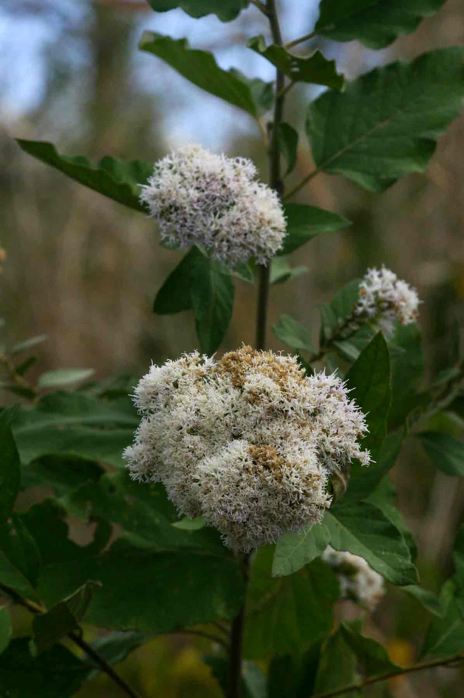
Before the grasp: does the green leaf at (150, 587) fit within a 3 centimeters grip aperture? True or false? False
